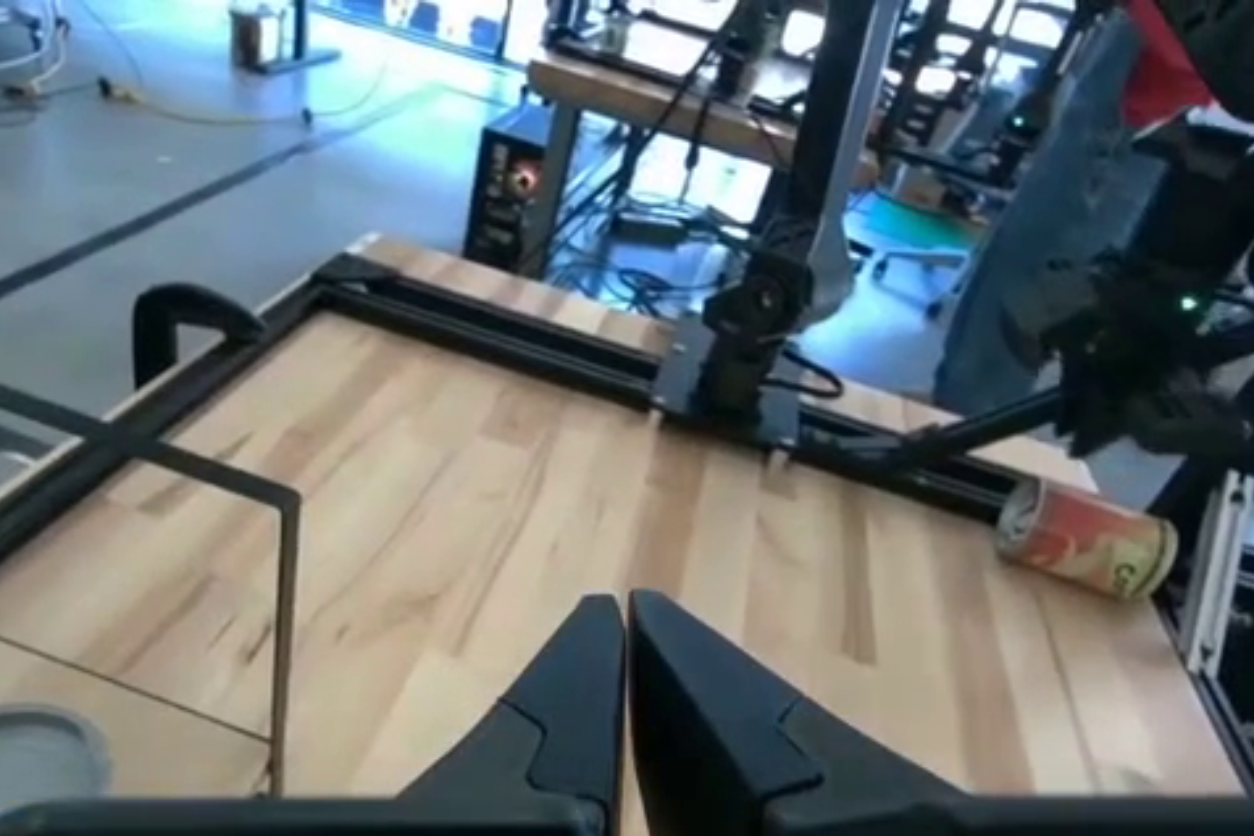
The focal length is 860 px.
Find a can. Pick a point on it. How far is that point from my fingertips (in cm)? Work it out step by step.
Where the fingertips would meet: pixel (620, 631), depth ≈ 11.0 cm
Can: pixel (1068, 534), depth ≈ 62.8 cm
Forward = object depth - fingertip depth = 62.8 - 11.0 = 51.8 cm
Right of the fingertips ≈ 38.1 cm
Down from the fingertips ≈ 2.0 cm
Distance = sqrt(forward^2 + right^2 + down^2) = sqrt(51.8^2 + 38.1^2 + 2.0^2) = 64.3 cm
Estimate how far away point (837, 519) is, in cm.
66.3
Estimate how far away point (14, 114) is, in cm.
328.0
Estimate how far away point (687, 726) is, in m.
0.076
